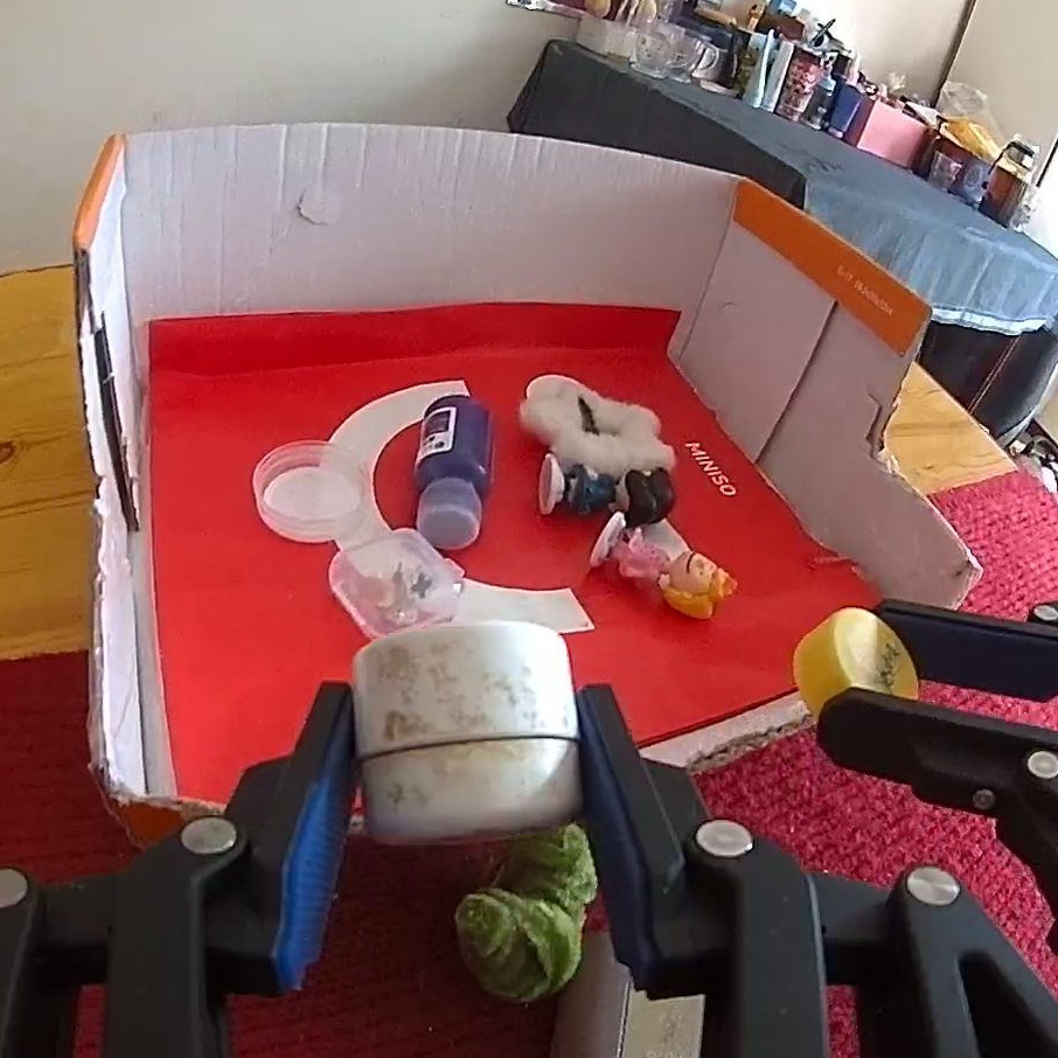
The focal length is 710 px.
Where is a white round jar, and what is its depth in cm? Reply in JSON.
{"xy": [461, 726], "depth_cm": 9.5}
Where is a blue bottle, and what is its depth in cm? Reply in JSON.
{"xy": [456, 470], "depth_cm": 24.0}
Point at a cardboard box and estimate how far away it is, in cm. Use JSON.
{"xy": [395, 204], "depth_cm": 26.7}
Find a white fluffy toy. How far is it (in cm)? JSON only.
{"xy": [599, 426], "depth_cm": 29.6}
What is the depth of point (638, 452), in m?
0.272
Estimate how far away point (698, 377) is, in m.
0.351
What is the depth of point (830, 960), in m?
0.063
